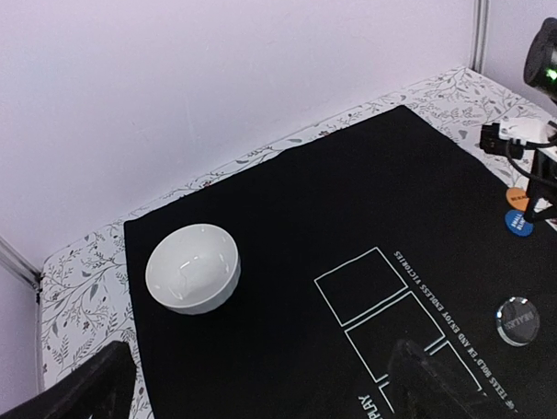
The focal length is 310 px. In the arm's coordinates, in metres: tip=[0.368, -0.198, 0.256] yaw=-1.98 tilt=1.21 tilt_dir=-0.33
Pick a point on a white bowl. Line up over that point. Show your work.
White bowl: at (194, 266)
Spot straight below the gripper: (306, 416)
Offset right in the picture ~ -0.133 m
Offset up in the picture ~ 0.190 m
Picture right, in the arm's axes = (cos(yaw), sin(yaw)) = (cos(-1.98), sin(-1.98)) = (-0.398, -0.917)
Picture up, in the arm's axes = (-sin(yaw), cos(yaw)) = (0.917, -0.398)
Move = offset right * picture right + offset up * picture up = -0.133 * (-0.398, -0.917) + 0.190 * (0.917, -0.398) = (0.227, 0.046) m
Target = tip + move = (0.368, -0.198) + (0.227, 0.046) = (0.595, -0.152) m
Length of the move = sqrt(0.227**2 + 0.046**2) = 0.232 m
Lined up to begin with (within 0.02 m)? 0.232 >= 0.02, so no
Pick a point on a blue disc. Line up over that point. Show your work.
Blue disc: at (517, 225)
Spot straight below the gripper: (306, 416)
Offset right in the picture ~ 0.329 m
Offset up in the picture ~ 0.189 m
Picture right, in the arm's axes = (cos(yaw), sin(yaw)) = (cos(-1.98), sin(-1.98)) = (-0.398, -0.917)
Picture up, in the arm's axes = (-sin(yaw), cos(yaw)) = (0.917, -0.398)
Move = offset right * picture right + offset up * picture up = 0.329 * (-0.398, -0.917) + 0.189 * (0.917, -0.398) = (0.042, -0.377) m
Target = tip + move = (0.368, -0.198) + (0.042, -0.377) = (0.410, -0.575) m
Length of the move = sqrt(0.042**2 + (-0.377)**2) = 0.379 m
Lined up to begin with (within 0.02 m)? 0.379 >= 0.02, so no
